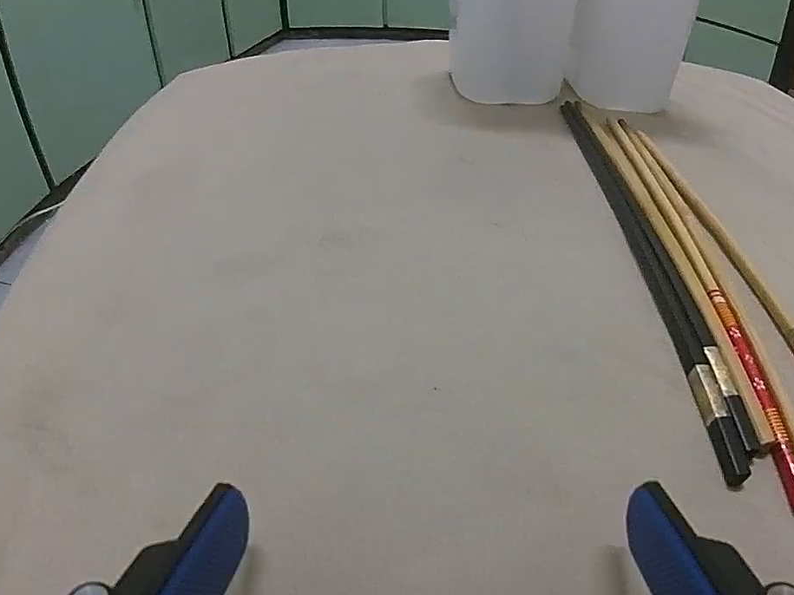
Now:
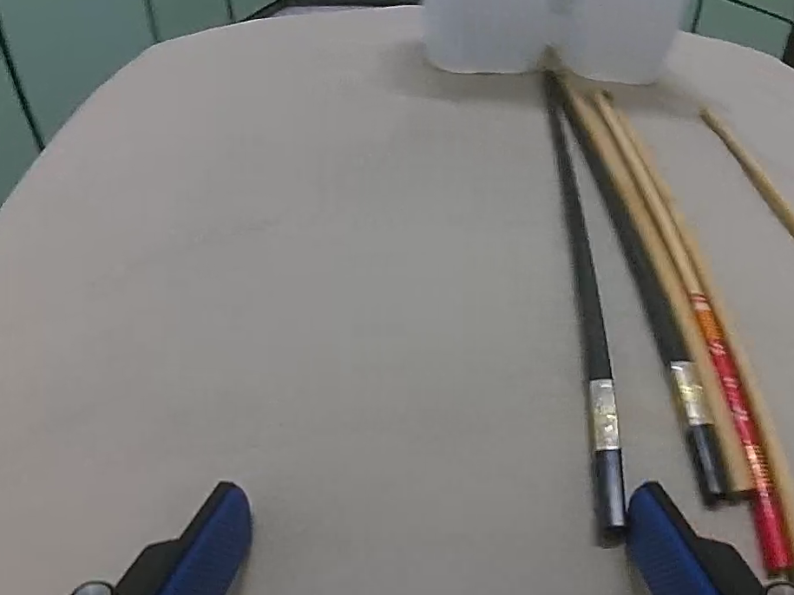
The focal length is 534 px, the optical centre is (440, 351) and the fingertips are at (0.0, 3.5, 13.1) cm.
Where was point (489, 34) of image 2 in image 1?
[515, 68]
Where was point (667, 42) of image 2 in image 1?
[673, 73]
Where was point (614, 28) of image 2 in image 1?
[627, 61]
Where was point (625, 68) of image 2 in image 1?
[636, 98]
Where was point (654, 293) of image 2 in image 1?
[672, 297]
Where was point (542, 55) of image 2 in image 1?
[561, 87]
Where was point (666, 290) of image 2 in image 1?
[686, 286]
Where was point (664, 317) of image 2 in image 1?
[681, 320]
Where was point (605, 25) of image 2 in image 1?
[618, 59]
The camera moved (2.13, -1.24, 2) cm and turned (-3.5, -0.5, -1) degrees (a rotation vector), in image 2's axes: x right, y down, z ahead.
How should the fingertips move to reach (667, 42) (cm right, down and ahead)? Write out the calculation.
In image 1: (673, 73)
Lens distortion: too large to triangulate
Depth by eye ≈ 23.7 cm
Right of the camera ≈ 12.4 cm
Down from the camera ≈ -16.9 cm
Offset = (right, down, depth) - fingertips = (12.4, -16.9, 23.7) - (0.0, 3.5, 13.1) = (12.4, -20.4, 10.6) cm
Would the fingertips close on that exact spot? no
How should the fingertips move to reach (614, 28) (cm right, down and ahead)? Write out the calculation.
In image 1: (627, 61)
Lens distortion: noticeable, but triangulation still works here
Without the rotation = (627, 61) rotated by (3.5, 0.5, 1) degrees = (645, 20)
Shift in x = 645 - 614 = 31 px
Pixels from centre = 645 - 440 = 205 px
Depth = (focal length · move right - pixels from centre · move ahead) / shift = (534 · 2.13 - 205 · 2) / 31 = (1137.42 - 410) / 31 = 727.42 / 31 = 23.5 cm
Right of the camera ≈ 9.2 cm
Down from the camera ≈ -17.2 cm
Offset = (right, down, depth) - fingertips = (9.2, -17.2, 23.5) - (0.0, 3.5, 13.1) = (9.2, -20.7, 10.4) cm
Would the fingertips close on that exact spot? no
